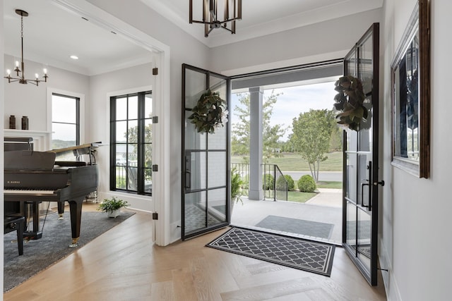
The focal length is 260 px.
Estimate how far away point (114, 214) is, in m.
4.496
